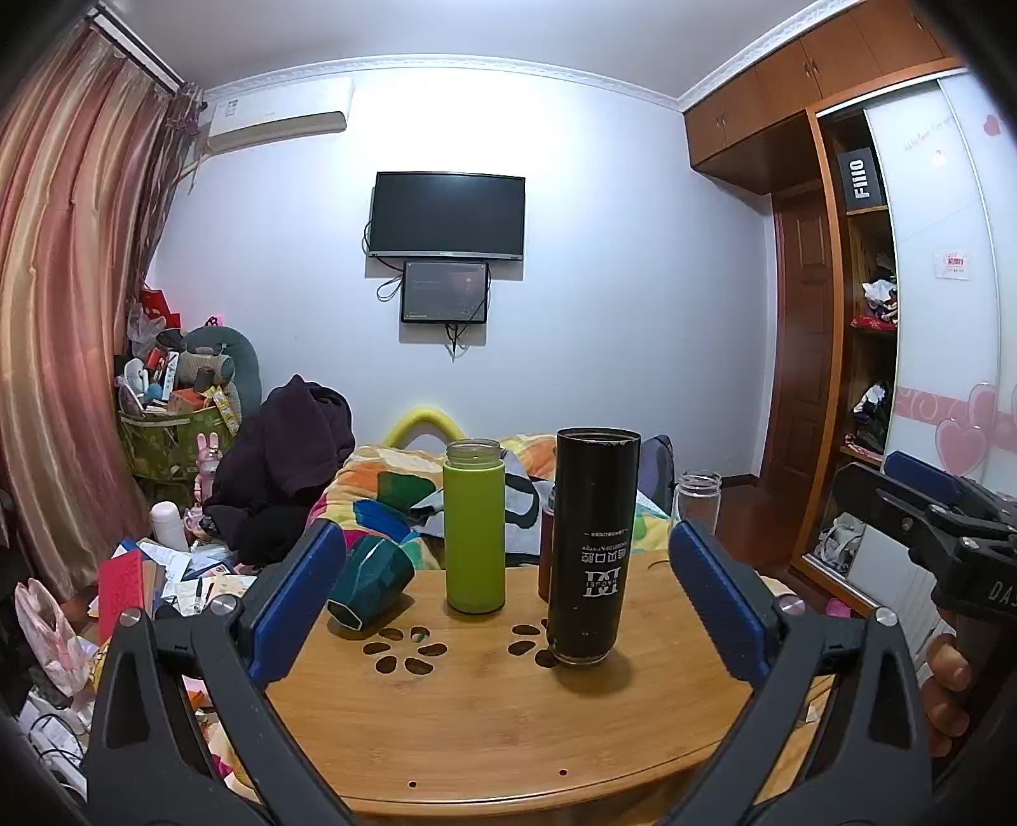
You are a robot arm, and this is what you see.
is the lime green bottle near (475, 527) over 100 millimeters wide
no
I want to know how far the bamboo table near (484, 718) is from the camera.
225 millimeters
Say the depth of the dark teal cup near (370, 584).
330 millimeters
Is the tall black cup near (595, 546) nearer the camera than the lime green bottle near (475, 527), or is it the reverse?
the tall black cup
